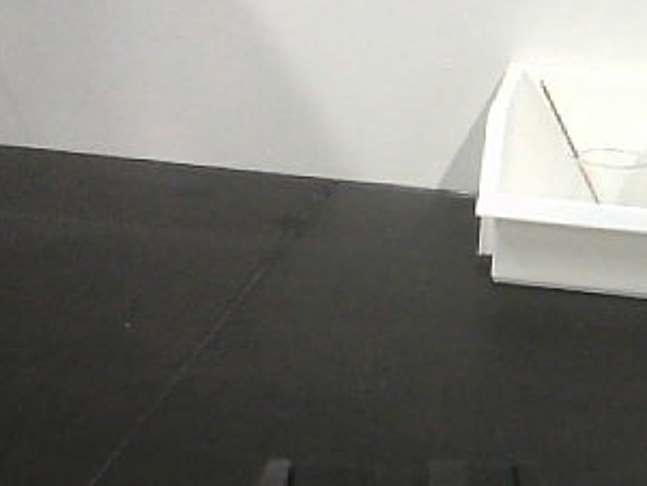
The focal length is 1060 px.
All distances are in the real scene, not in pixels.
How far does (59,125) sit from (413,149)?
319 mm

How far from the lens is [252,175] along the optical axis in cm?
92.6

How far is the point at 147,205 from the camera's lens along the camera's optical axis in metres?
0.839

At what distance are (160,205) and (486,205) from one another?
0.288 metres

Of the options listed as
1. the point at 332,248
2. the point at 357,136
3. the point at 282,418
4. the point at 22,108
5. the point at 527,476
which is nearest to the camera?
the point at 527,476

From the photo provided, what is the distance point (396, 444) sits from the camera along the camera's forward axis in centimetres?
50.3

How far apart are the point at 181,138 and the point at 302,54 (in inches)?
5.29

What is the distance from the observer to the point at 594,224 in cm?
65.2

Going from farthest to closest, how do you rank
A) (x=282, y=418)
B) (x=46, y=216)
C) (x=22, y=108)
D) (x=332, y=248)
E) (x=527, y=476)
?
(x=22, y=108)
(x=46, y=216)
(x=332, y=248)
(x=282, y=418)
(x=527, y=476)

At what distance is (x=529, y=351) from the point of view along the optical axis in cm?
60.3

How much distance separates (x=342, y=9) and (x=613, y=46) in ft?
0.734

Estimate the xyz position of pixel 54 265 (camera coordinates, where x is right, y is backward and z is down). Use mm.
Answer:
(-176, -714, 15)

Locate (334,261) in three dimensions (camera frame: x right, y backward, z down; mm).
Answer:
(8, -735, 12)

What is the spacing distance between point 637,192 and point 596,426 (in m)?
0.276

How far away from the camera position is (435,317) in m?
0.649

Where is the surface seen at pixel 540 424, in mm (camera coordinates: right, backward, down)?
(109, -523, 91)

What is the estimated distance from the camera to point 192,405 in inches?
21.14

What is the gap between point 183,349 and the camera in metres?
0.598

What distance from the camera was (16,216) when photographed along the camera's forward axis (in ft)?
2.653

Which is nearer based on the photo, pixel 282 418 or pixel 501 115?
pixel 282 418

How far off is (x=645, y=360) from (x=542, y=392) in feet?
0.264

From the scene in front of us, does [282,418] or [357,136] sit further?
[357,136]
